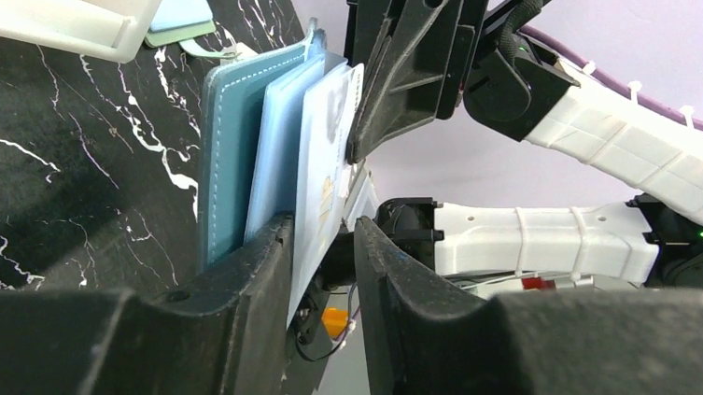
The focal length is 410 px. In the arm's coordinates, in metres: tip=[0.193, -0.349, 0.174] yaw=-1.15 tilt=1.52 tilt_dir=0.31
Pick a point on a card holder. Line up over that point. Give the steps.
Card holder: pixel (230, 143)
Where the gripper would land: (45, 281)
Gap right in the picture ≈ -0.050 m, after correcting for the viewing angle (in raw pixels, the point is right of the landing spot)
Gap up in the picture ≈ 0.004 m
Picture right, in the arm's axes = (cos(yaw), sin(yaw)) = (cos(-1.15), sin(-1.15)) = (0.408, -0.913)
Picture up, in the arm's axes = (-sin(yaw), cos(yaw)) = (0.913, 0.408)
Move = gap right × picture right + gap up × picture up = -0.050 × (0.408, -0.913) + 0.004 × (0.913, 0.408) = (-0.017, 0.047) m
Goal = tip + move = (0.193, -0.349) + (-0.017, 0.047) = (0.176, -0.302) m
Distance to move = √((-0.017)² + 0.047²) = 0.050 m
Already lined up (within 0.02 m)? 0.050 ≥ 0.02, so no
